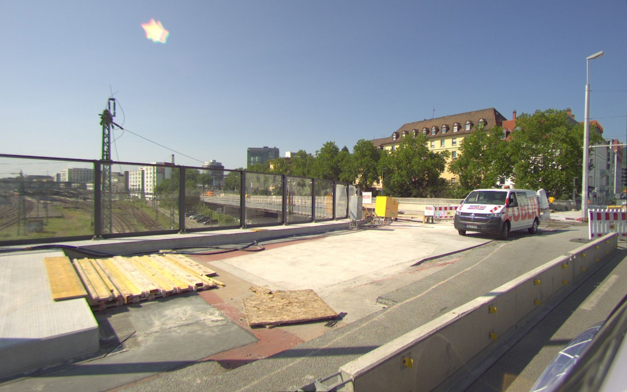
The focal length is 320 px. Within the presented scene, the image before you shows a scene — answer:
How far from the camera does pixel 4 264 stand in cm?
528

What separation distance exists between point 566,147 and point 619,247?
165 ft

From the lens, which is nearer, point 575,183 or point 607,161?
point 575,183

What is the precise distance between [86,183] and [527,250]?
1164cm

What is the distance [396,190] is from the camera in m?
76.8

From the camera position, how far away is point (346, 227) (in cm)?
1434

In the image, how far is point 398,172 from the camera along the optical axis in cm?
7533

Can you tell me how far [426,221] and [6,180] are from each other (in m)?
20.1

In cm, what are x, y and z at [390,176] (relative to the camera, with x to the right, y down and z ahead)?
(1912, -365, 7674)

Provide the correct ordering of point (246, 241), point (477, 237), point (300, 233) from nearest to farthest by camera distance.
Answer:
point (246, 241)
point (300, 233)
point (477, 237)

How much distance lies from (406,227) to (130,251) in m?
12.1

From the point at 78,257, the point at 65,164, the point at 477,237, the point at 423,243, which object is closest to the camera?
the point at 78,257

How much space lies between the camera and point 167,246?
8102mm

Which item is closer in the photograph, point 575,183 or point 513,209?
point 513,209

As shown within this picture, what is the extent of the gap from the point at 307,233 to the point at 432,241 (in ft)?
14.4

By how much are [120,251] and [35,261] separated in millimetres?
1941

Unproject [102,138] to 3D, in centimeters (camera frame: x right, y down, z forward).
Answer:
(-1102, -275, 1729)

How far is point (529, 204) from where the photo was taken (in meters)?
13.9

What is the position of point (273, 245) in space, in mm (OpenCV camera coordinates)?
(-1000, 1435, 9100)

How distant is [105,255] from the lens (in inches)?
278

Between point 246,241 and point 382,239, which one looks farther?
point 382,239

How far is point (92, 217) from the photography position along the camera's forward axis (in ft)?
25.0

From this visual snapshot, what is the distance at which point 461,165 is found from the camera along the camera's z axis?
205 ft
